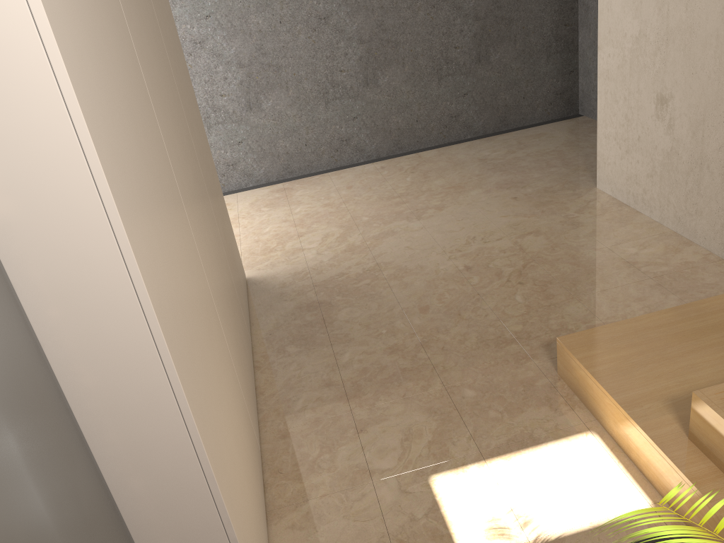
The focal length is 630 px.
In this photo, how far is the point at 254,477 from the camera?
6.85 ft

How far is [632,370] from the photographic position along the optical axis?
7.32ft

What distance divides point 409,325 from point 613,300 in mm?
975

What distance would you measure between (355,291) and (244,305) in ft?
2.01

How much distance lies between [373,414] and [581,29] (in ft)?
14.2

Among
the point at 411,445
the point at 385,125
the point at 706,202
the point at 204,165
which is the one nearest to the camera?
the point at 411,445

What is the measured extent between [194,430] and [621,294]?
2.31m

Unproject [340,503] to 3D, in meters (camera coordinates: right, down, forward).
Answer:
(-0.07, 0.79, 2.14)

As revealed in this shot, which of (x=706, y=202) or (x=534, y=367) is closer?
(x=534, y=367)

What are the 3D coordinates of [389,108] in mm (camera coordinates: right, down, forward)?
(241, -1407, 5413)

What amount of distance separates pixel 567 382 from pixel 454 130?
357 cm

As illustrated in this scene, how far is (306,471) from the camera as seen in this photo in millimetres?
2301

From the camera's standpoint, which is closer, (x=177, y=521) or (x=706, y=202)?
(x=177, y=521)

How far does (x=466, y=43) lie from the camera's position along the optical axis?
531cm

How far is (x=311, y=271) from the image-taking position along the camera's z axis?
12.4 ft

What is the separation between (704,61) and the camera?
2944 millimetres

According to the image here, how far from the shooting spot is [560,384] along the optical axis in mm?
2502

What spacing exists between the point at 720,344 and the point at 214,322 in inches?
70.9

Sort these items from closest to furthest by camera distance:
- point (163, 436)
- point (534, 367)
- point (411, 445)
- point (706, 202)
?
point (163, 436) → point (411, 445) → point (534, 367) → point (706, 202)

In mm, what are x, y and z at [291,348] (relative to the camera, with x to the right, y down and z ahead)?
(-343, 374, 3056)

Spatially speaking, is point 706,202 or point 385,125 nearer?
point 706,202

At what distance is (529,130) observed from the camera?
5575 mm

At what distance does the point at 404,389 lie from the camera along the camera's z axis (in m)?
2.63
